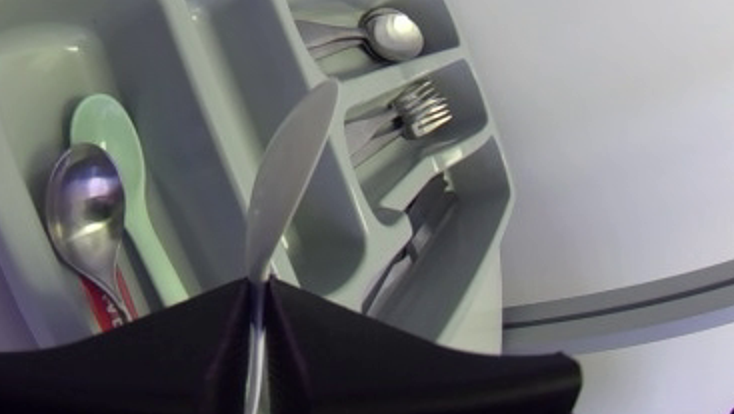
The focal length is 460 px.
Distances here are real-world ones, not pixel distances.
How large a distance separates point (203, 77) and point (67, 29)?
50mm

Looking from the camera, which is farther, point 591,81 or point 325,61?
point 591,81

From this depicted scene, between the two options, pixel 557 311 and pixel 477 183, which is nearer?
pixel 477 183

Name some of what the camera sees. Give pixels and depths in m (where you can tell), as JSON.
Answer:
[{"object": "pale green plastic spoon", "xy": [119, 143], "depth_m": 0.127}, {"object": "large steel spoon", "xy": [85, 203], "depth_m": 0.109}, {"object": "small steel spoon", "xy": [393, 33], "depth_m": 0.324}, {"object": "silver table knife", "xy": [287, 175]}]

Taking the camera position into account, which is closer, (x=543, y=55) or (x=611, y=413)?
(x=543, y=55)

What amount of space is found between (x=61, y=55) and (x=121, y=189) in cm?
5.1

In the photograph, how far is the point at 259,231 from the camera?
102 millimetres

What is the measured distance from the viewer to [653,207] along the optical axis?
608 mm

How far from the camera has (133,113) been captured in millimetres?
132

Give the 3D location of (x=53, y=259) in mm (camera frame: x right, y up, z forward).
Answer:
(-70, -13, 85)

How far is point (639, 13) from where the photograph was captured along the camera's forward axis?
1.597 feet

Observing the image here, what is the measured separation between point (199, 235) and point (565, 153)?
23.78 inches

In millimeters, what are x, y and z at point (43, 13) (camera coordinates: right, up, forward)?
(-93, 57, 100)

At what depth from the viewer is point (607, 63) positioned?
539mm

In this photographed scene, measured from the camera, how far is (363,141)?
26.8 centimetres

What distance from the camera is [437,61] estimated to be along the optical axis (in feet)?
1.015

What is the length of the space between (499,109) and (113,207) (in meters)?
0.594

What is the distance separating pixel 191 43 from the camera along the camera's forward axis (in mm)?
123
